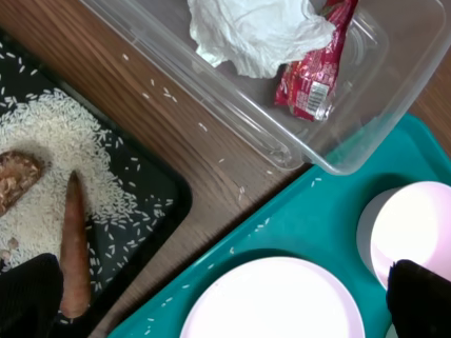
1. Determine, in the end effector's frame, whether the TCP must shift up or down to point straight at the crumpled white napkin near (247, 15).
up
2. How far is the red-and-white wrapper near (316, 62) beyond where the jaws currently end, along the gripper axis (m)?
0.265 meters
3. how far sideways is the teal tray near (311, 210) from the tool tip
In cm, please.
8.8 centimeters right
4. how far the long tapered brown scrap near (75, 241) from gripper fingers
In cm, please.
24.1 centimeters
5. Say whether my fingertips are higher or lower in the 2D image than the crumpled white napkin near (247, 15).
lower
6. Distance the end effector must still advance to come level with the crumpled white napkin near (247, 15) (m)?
0.252 meters
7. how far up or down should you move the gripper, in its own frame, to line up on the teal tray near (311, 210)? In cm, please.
13.7 centimeters down
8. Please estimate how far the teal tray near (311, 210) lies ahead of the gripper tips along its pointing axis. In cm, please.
22.2 centimeters
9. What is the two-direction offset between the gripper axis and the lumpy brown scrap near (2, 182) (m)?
0.184 meters left, 0.073 meters down
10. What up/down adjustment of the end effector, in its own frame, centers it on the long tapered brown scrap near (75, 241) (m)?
0.126 meters down
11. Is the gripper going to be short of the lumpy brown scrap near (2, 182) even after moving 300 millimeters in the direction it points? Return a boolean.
false
